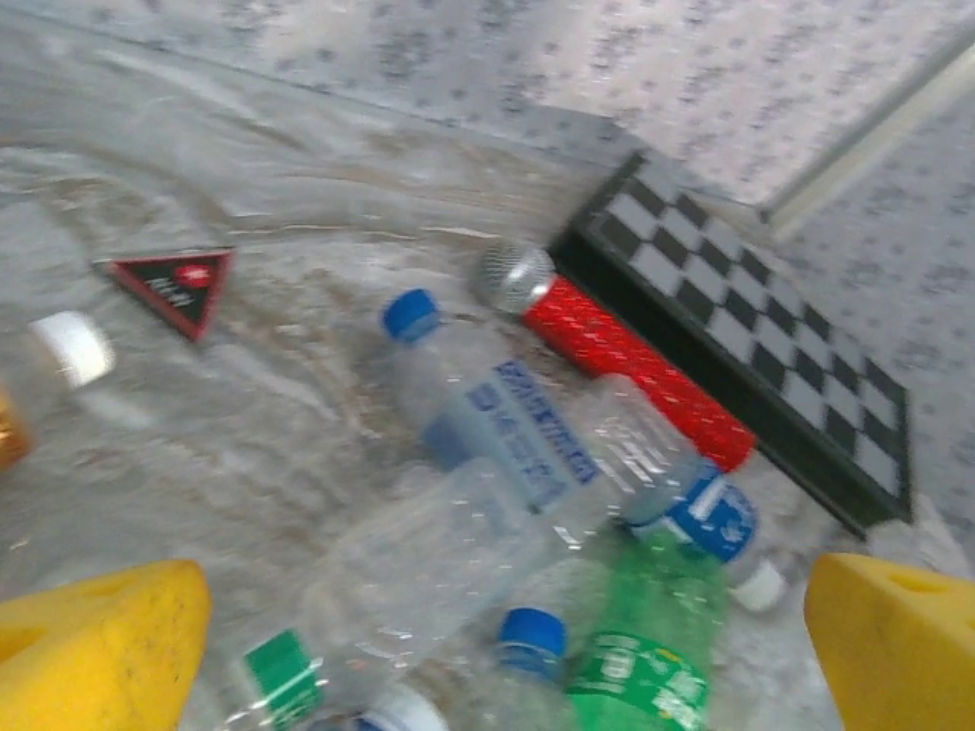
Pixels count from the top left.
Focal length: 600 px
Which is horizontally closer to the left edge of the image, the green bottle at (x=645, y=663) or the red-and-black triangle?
the red-and-black triangle
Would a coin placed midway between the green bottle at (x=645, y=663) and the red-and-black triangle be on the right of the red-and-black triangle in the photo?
yes
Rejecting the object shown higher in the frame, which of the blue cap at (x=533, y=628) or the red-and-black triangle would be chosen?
the blue cap
